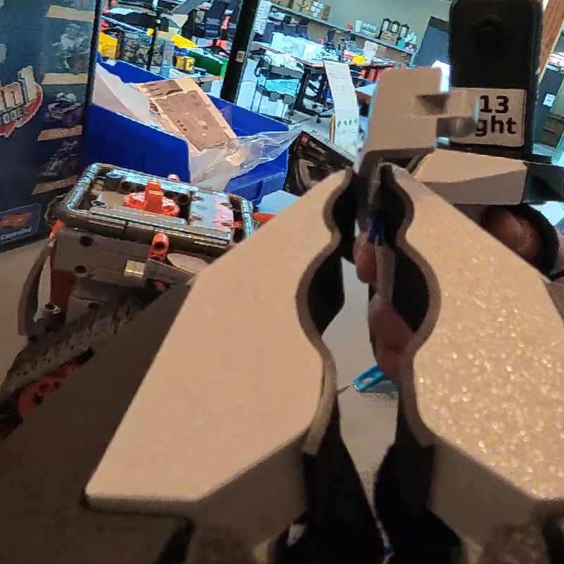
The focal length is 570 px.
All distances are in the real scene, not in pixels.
Can you measure the point at (454,102) to the point at (13,278)?
~16 inches.
Can you measure the point at (348,468) to the point at (320,146)?
~69 inches.
Can you measure the point at (281,322) to the point at (386,443)?
~12 inches.
